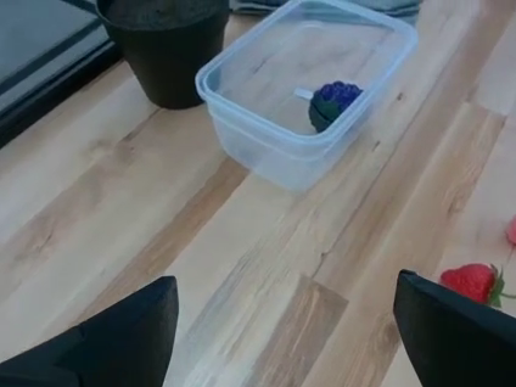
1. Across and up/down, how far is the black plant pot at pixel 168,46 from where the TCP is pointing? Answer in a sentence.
Go 3.1 inches left and 3.2 inches up.
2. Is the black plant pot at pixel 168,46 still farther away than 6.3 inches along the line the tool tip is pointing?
Yes.
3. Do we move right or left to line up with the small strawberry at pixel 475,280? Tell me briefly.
Right for the small strawberry at pixel 475,280.
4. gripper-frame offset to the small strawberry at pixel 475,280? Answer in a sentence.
It's 5.8 inches right, 3.0 inches down and 5.7 inches forward.
